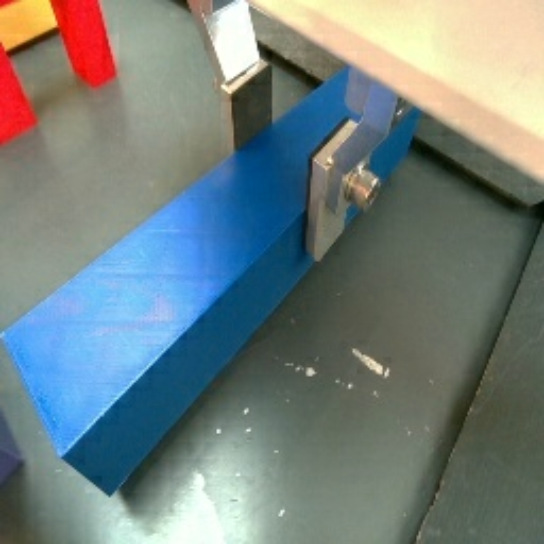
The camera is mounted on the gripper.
Input: The spot at (103, 504) or the spot at (311, 366): which one is nearer the camera?
Output: the spot at (103, 504)
Input: The spot at (483, 192) or the spot at (311, 321): which one is nearer the camera?
Output: the spot at (311, 321)
Input: The spot at (406, 479) or the spot at (22, 281): which one is nearer the camera?
Output: the spot at (406, 479)
Input: From this vantage point, how far off is the spot at (249, 147)? A rough figure will do. Write numbers in words.
Output: fourteen centimetres
Input: How distant is the spot at (103, 504) from the spot at (22, 281)? A rough figure will do. Write numbers in words.
Output: ten centimetres
